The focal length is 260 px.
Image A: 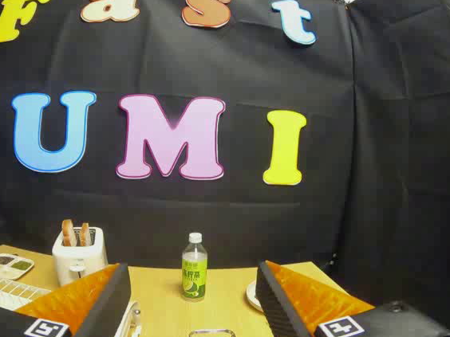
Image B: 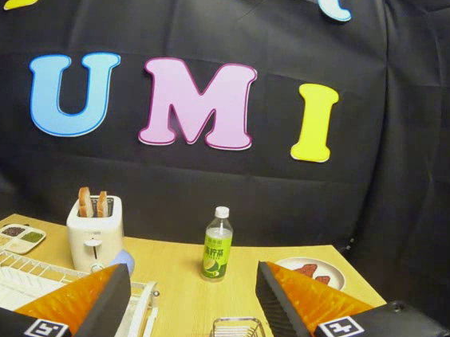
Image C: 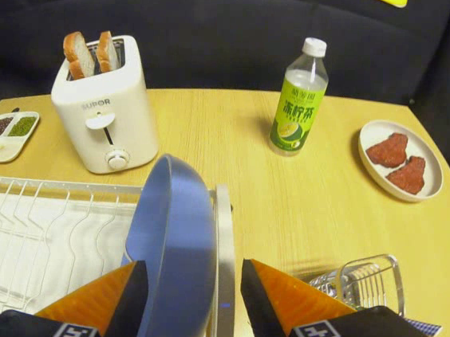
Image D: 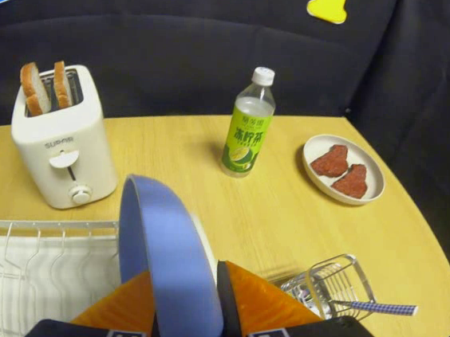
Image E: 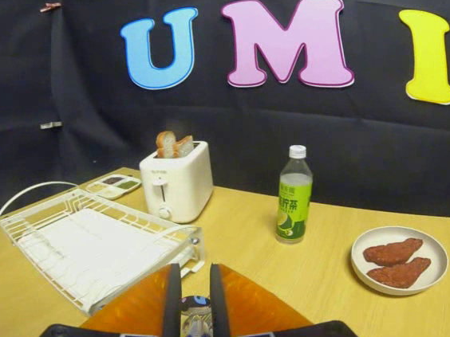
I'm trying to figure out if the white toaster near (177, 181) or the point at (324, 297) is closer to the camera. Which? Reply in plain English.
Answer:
The point at (324, 297), it seems.
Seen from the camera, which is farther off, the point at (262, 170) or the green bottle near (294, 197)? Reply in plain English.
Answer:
The point at (262, 170) is more distant.
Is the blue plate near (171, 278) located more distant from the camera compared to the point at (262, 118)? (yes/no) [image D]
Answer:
no
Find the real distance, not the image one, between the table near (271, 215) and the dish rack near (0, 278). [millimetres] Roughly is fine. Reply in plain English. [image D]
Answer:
Approximately 427 mm.
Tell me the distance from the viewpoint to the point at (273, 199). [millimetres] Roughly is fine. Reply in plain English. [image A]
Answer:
It's 905 mm away.
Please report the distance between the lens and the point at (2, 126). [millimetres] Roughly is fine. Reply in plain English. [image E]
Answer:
797 mm or so.
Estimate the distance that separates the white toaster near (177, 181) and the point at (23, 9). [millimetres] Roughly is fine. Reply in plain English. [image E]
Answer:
That's roughly 1230 mm.
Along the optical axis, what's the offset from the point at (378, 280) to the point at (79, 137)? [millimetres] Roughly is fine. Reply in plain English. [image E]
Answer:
740 mm.
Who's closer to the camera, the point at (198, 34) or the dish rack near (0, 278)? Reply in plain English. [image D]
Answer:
The dish rack near (0, 278) is in front.
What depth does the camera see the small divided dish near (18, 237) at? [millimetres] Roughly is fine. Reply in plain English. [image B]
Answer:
About 547 mm.
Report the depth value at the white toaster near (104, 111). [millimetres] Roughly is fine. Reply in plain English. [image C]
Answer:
Close to 274 mm.
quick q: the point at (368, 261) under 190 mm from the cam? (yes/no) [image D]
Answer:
no
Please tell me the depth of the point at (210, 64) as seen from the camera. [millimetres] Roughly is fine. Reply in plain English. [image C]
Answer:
Estimated at 543 mm.
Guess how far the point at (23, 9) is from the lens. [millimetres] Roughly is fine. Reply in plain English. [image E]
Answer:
Roughly 704 mm.
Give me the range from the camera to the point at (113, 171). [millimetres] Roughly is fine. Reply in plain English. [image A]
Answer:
Close to 763 mm.
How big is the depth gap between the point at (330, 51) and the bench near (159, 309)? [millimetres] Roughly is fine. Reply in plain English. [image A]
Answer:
Around 453 mm, I think.
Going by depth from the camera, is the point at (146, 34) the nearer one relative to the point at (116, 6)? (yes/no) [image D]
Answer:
no
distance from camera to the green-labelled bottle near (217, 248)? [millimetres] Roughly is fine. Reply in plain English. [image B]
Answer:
I'd say 533 mm.
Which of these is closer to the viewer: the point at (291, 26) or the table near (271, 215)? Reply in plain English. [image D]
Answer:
Closer: the table near (271, 215)
